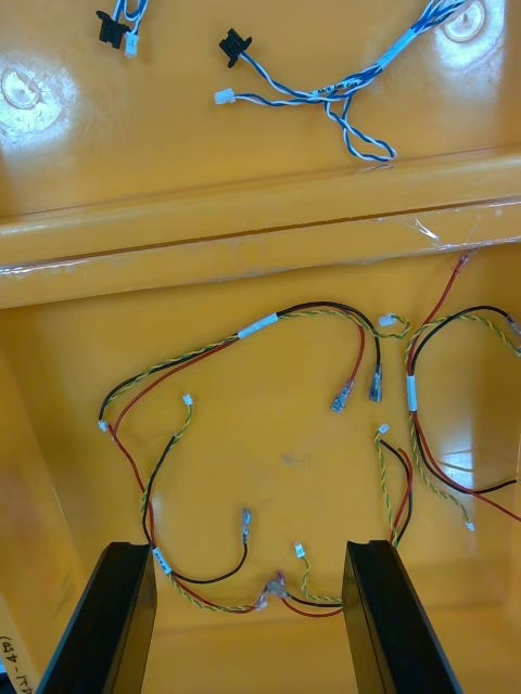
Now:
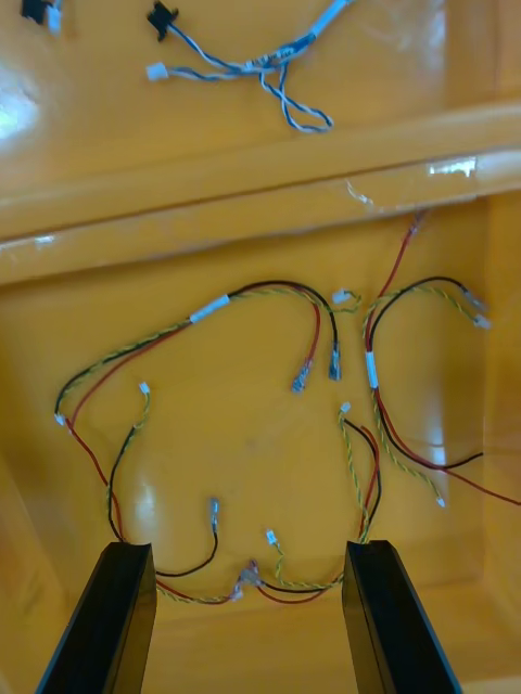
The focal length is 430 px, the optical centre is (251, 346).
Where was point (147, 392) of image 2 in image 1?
[190, 403]
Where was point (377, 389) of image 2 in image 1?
[415, 412]
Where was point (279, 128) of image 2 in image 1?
[339, 155]
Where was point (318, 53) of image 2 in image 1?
[383, 85]
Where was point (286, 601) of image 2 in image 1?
[309, 614]
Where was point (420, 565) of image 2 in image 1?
[445, 586]
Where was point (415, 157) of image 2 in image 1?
[484, 198]
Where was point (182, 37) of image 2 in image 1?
[252, 64]
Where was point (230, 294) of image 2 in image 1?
[279, 313]
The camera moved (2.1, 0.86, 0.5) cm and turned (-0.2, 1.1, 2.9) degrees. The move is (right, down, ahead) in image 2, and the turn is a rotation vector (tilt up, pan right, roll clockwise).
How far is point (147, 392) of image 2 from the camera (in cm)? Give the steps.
In image 1: (190, 403)
Lens distortion: small
With the camera's turn undone = (190, 403) rotated by (0.2, -1.1, -2.9) degrees = (185, 405)
Parallax in x = 185 - 147 = 38 px
Pixels from centre = 185 - 251 = -66 px
Depth = (focal length * move right - pixels from centre * move ahead) / parallax = (430 * 2.1 - (-66) * 0.5) / 38 = (903 - (-33)) / 38 = 936 / 38 = 24.6 cm
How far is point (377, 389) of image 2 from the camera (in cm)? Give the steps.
In image 1: (415, 412)
Lens distortion: small
With the camera's turn undone = (415, 412) rotated by (0.2, -1.1, -2.9) degrees = (409, 402)
Parallax in x = 409 - 377 = 32 px
Pixels from centre = 409 - 251 = 158 px
Depth = (focal length * move right - pixels from centre * move ahead) / parallax = (430 * 2.1 - 158 * 0.5) / 32 = (903 - 79) / 32 = 824 / 32 = 25.8 cm
